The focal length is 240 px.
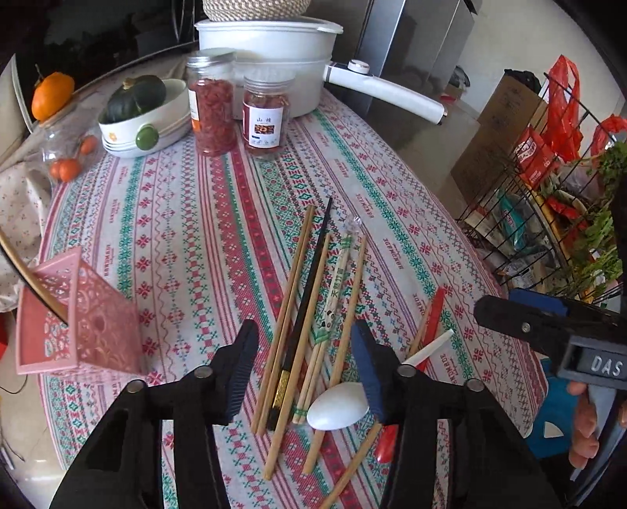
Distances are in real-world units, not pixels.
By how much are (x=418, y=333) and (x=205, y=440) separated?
21.9 centimetres

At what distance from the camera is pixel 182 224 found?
0.779 ft

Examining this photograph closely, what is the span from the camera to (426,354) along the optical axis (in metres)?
0.198

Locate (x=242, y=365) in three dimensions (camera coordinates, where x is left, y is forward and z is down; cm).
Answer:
(2.6, 8.8, 4.1)

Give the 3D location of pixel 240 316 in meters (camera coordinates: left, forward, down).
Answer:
(0.058, 0.203, 0.046)

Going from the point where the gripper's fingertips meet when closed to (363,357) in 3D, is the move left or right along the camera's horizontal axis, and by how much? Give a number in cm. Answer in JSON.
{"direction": "right", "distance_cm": 2.4}

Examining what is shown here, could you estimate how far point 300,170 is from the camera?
11.98 inches

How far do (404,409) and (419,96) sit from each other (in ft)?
1.410

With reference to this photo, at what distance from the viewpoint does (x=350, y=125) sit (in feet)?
1.269

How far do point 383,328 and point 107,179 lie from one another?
1.361 feet

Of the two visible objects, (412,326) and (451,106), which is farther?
(451,106)

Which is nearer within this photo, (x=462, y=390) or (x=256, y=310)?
(x=462, y=390)

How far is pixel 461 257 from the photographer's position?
269 millimetres

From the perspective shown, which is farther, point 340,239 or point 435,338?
point 340,239

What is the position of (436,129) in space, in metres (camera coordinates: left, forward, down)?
(-0.879, 1.268, -0.917)

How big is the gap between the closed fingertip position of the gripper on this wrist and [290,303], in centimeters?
8.3

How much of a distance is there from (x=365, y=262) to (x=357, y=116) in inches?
13.28

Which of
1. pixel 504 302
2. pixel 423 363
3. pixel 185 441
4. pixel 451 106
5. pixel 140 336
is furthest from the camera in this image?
pixel 451 106

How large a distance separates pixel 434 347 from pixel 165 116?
424 millimetres

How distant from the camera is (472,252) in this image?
280 millimetres

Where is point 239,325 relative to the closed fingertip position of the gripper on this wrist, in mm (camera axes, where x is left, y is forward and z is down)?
(58, 68, 19)

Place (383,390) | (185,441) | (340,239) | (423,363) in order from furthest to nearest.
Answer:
(340,239), (423,363), (383,390), (185,441)

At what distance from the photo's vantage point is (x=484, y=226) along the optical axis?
375 millimetres

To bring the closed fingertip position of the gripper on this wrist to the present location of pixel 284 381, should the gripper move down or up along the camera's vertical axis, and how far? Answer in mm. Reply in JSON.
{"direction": "down", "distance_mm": 59}

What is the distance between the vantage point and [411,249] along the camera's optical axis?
26.6 cm

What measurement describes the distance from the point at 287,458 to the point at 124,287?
0.221 meters

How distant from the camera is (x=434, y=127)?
1.275m
